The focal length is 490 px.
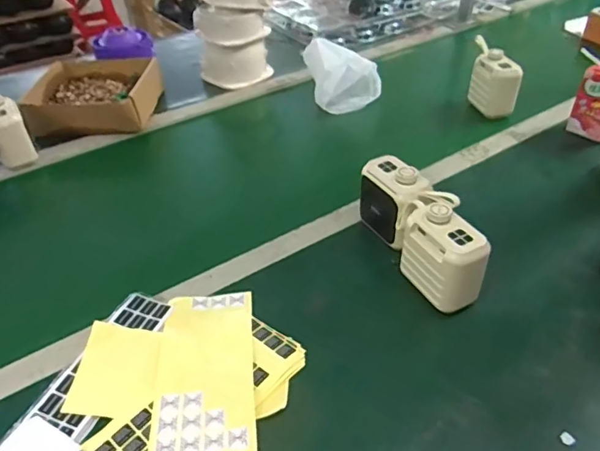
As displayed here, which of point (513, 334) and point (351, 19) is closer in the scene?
point (513, 334)

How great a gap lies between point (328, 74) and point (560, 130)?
42.4 cm

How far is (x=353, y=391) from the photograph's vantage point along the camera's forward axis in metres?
0.47

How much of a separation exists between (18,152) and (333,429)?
677 millimetres

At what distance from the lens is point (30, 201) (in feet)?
2.60

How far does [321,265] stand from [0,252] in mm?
521

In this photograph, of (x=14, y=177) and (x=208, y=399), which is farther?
(x=14, y=177)

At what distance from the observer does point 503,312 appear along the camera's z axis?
534mm

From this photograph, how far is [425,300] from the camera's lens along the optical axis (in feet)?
1.81

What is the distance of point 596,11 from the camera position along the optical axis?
1.10 metres

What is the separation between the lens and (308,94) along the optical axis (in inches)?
38.85

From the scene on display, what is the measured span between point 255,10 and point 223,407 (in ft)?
2.57

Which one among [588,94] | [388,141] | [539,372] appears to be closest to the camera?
[539,372]

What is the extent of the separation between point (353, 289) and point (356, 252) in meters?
0.06

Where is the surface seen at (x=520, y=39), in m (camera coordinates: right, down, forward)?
(0.748, -0.632, 1.661)

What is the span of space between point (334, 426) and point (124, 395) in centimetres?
20.1

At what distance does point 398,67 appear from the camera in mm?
1109

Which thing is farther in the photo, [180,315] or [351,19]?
[351,19]

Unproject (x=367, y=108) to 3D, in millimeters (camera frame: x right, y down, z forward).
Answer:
(133, -229, 960)

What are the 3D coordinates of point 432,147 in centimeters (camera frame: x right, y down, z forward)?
(25.4, -14.9, 93.4)

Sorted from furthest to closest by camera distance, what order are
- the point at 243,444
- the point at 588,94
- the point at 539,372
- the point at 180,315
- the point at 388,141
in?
the point at 388,141, the point at 588,94, the point at 180,315, the point at 539,372, the point at 243,444

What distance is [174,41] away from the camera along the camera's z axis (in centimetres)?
134.7

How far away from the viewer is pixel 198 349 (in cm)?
50.3
